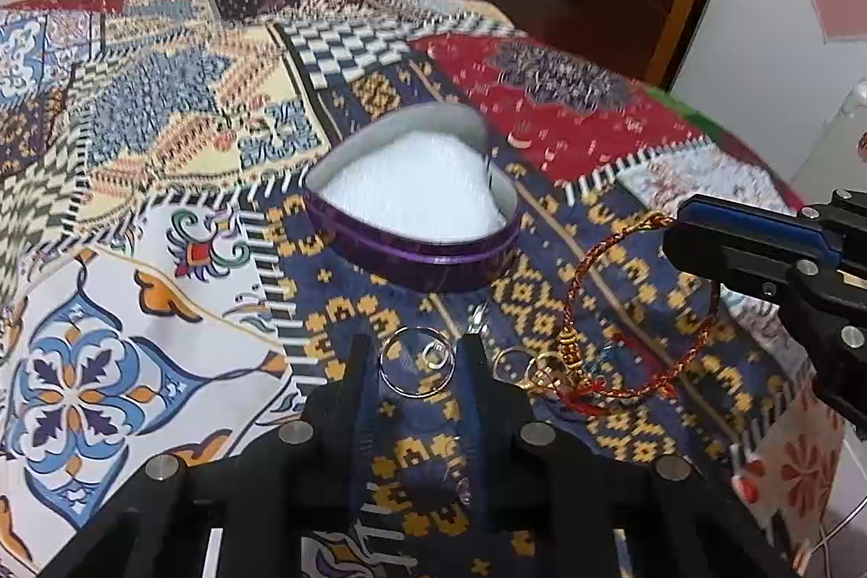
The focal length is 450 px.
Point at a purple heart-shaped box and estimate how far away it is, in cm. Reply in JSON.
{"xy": [419, 265], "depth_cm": 18.6}
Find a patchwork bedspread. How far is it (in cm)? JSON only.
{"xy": [134, 288], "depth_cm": 17.2}
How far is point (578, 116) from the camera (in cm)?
27.0
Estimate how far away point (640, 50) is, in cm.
160.4
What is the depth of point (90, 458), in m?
0.110
